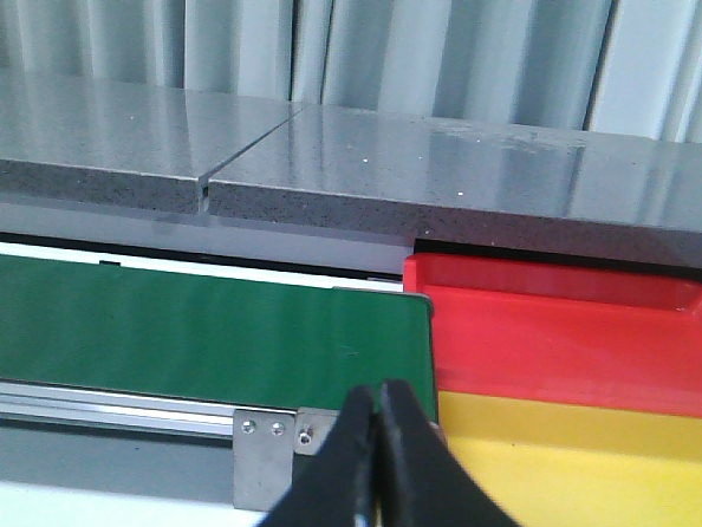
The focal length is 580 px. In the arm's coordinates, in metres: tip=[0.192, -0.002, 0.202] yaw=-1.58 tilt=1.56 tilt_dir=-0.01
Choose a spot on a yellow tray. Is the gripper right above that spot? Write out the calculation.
Yellow tray: pixel (616, 487)
Spot straight below the gripper: below the image
Offset right in the image ≈ 0.159 m
Offset up in the image ≈ 0.200 m
Image right, in the arm's axes = (cos(yaw), sin(yaw)) = (cos(-1.58), sin(-1.58)) = (-0.009, -1.000)
Image up, in the arm's axes = (-sin(yaw), cos(yaw)) = (1.000, -0.009)
Move = offset right × image right + offset up × image up = 0.159 × (-0.009, -1.000) + 0.200 × (1.000, -0.009) = (0.199, -0.161) m
Target = tip + move = (0.192, -0.002) + (0.199, -0.161) = (0.391, -0.163) m
Distance to move = √(0.199² + (-0.161)²) = 0.256 m
Lined up (within 0.02 m)? 0.256 ≥ 0.02, so no
